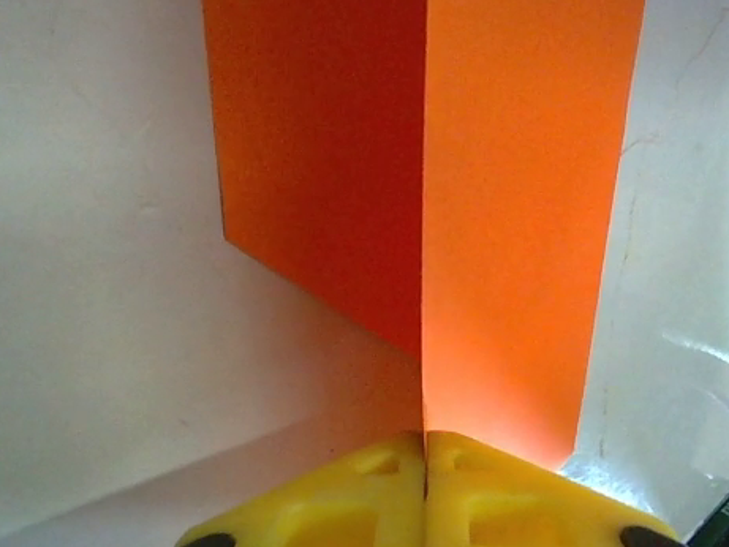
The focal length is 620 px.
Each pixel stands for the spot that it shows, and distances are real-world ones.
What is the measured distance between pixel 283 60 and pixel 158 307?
0.131 feet

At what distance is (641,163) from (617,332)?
56 millimetres

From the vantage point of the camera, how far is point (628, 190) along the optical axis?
0.167 meters

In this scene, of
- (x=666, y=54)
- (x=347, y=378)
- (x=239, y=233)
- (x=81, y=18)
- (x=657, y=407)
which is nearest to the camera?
(x=81, y=18)

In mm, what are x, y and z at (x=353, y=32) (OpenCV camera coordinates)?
(-1, -27, 67)

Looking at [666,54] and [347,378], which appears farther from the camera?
[666,54]

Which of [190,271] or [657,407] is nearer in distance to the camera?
[190,271]

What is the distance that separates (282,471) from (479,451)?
49 millimetres

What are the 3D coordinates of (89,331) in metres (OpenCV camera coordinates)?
(-0.037, 0.008, 0.087)

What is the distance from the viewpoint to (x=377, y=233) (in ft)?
0.255

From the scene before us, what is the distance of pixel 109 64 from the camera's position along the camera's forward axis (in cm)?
7.6

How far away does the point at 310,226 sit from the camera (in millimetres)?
83

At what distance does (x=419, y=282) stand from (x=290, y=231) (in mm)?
20

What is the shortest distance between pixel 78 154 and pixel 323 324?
50 millimetres

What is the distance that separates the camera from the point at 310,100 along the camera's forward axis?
7.4 cm

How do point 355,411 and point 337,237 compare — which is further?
point 355,411

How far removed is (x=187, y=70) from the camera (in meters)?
0.082

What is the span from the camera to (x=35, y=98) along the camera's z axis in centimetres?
7.3

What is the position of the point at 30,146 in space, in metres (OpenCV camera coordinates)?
(-0.039, -0.015, 0.074)

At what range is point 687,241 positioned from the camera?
0.204 metres

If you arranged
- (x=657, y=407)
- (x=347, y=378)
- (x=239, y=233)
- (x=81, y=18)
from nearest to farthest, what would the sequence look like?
(x=81, y=18), (x=239, y=233), (x=347, y=378), (x=657, y=407)

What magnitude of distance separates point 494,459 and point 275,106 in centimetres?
5.3

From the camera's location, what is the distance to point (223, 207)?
9.2 centimetres
